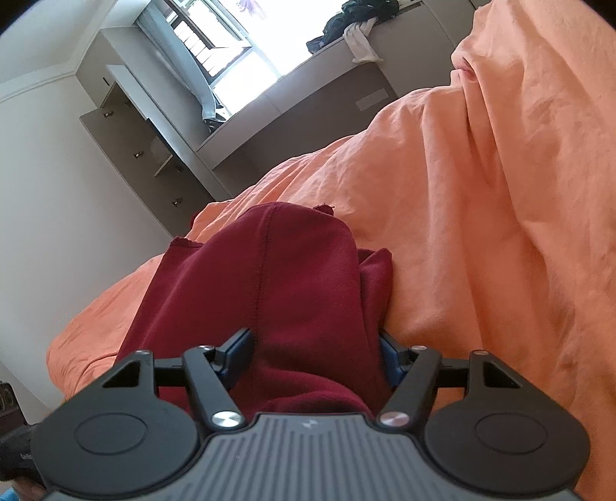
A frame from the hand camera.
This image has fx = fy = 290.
1. Depth check: which is nearer the camera, the surface at (318, 97) or the surface at (412, 105)?
The surface at (412, 105).
2. Depth check: which is nearer the camera, the surface at (547, 224) or the surface at (158, 250)?
The surface at (547, 224).
3. Depth check: which is nearer the camera, the surface at (285, 138) or the surface at (138, 240)?
The surface at (138, 240).
4. Based on this photo, what's the distance between the surface at (318, 97) and the surface at (547, 224)?
About 2.28 m.
5. Tell me the distance between the surface at (138, 240) and the surface at (158, 250).
About 0.19 m.
6. how far away is the surface at (135, 167) from the camera in this shot
About 2.02 m.
